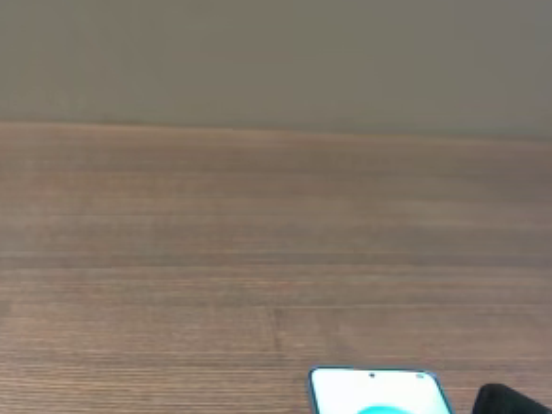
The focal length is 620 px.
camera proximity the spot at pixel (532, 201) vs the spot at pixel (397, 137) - the spot at pixel (532, 201)
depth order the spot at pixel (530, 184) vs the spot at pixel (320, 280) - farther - the spot at pixel (530, 184)
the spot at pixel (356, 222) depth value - 19.5 inches
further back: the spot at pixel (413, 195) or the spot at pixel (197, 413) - the spot at pixel (413, 195)
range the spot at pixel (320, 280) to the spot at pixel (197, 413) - 5.7 inches
